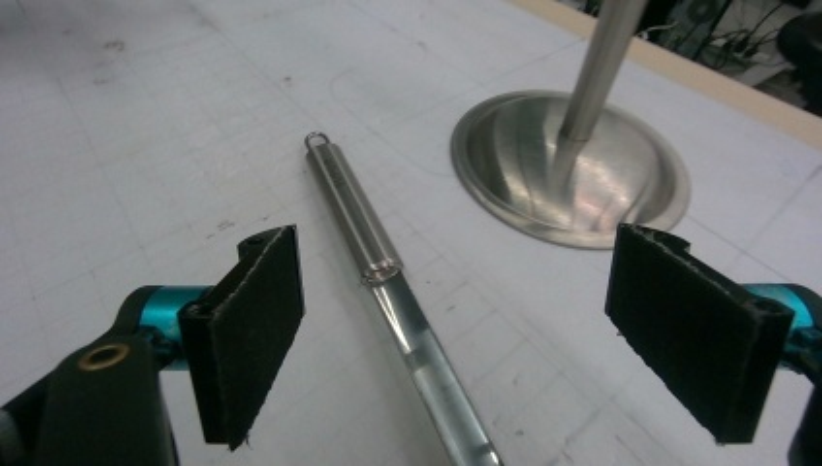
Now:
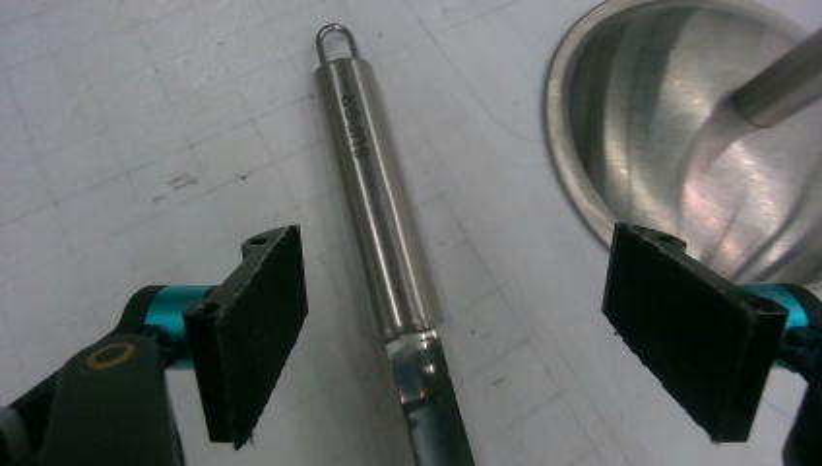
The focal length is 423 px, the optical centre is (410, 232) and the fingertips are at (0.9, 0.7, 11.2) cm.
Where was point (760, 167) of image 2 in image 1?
[604, 172]
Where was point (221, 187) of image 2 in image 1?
[250, 225]
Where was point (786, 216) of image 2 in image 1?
[634, 199]
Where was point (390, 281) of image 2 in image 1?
[363, 244]
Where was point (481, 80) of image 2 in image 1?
[410, 149]
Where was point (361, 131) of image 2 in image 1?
[337, 175]
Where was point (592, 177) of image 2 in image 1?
[501, 198]
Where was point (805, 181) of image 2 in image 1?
[631, 172]
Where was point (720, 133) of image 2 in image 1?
[570, 157]
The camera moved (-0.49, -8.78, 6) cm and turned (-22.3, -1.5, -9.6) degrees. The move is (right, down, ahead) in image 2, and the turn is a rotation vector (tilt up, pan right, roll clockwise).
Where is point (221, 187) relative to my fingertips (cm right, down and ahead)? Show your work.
Same point in image 1: (250, 225)
Lens distortion: small
Without the rotation = (250, 225) rotated by (22.3, 1.5, 9.6) degrees = (266, 22)
Disparity in y = 22 − 187 = -165 px
Pixels from centre = 22 − 232 = -210 px
Depth = (focal length × move down − pixels from centre × move ahead) / disparity = (423 × (-8.78) − (-210) × 6) / (-165) = (-3713.94 − (-1260)) / (-165) = -2453.94 / (-165) = 14.9 cm
Right of the camera = (x − centre x) × depth / focal length = (221 − 410) × 14.9 / 423 = -6.7 cm
Down from the camera = (y − centre y) × depth / focal length = (187 − 232) × 14.9 / 423 = -1.6 cm
From the fingertips = (right, down, depth) − fingertips = (-6.7, -1.6, 14.9) − (0.9, 0.7, 11.2) = (-7.6, -2.3, 3.7) cm
Between the fingers? no
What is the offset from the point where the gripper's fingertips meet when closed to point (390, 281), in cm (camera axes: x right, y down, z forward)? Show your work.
Same point in image 1: (363, 244)
Lens distortion: small
Without the rotation = (363, 244) rotated by (22.3, 1.5, 9.6) degrees = (384, 65)
Disparity in y = 65 − 281 = -216 px
Pixels from centre = 65 − 232 = -167 px
Depth = (focal length × move down − pixels from centre × move ahead) / disparity = (423 × (-8.78) − (-167) × 6) / (-216) = (-3713.94 − (-1002)) / (-216) = -2711.94 / (-216) = 12.6 cm
Right of the camera = (x − centre x) × depth / focal length = (390 − 410) × 12.6 / 423 = -0.6 cm
Down from the camera = (y − centre y) × depth / focal length = (281 − 232) × 12.6 / 423 = 1.5 cm
From the fingertips = (right, down, depth) − fingertips = (-0.6, 1.5, 12.6) − (0.9, 0.7, 11.2) = (-1.5, 0.8, 1.4) cm
Between the fingers? maybe
